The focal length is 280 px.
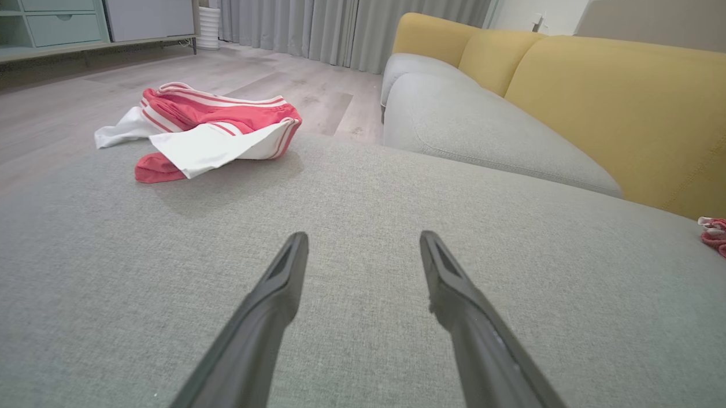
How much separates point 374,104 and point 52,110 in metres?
1.839

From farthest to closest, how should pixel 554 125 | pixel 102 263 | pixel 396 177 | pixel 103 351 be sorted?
pixel 554 125 → pixel 396 177 → pixel 102 263 → pixel 103 351

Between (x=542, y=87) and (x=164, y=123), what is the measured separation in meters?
1.408

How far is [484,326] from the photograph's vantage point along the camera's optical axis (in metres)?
0.066

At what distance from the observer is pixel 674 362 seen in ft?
0.653

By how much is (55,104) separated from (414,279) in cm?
185.9

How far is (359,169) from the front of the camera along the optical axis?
36.0 centimetres

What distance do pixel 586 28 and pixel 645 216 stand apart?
162.7cm

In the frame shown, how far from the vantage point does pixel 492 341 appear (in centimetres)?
6.3

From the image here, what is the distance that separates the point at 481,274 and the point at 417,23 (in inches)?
111.71

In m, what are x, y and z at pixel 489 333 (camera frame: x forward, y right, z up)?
(0.065, 0.030, -0.031)

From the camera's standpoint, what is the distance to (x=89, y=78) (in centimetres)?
158.8

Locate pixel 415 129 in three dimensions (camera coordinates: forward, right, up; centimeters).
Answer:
(73.8, 13.6, 19.3)

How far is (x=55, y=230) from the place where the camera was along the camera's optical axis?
0.208m

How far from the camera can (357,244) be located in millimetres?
243

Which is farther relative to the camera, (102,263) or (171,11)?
(171,11)

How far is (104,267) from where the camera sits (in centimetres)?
18.9

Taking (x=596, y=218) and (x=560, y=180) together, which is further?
(x=560, y=180)

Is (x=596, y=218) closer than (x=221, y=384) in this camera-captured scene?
No

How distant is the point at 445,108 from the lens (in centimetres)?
85.0

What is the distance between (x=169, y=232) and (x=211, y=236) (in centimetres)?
3.3

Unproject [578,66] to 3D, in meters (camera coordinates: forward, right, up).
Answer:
(1.033, 0.796, 0.509)

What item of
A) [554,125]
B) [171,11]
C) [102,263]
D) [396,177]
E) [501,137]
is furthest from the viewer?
[171,11]
